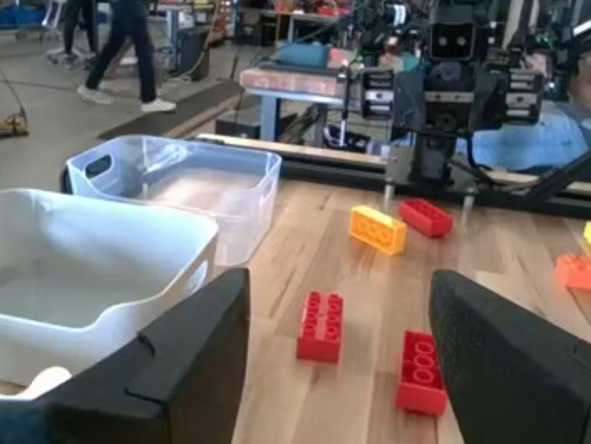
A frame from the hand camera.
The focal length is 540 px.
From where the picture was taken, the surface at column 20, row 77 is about 4.93 meters away.
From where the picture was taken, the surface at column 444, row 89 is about 0.60 meters away.
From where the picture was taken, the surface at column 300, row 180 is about 0.78 meters away.
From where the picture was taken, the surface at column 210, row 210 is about 0.65 meters away.
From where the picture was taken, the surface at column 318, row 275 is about 0.52 meters away.
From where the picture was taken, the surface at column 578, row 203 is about 0.72 meters away.
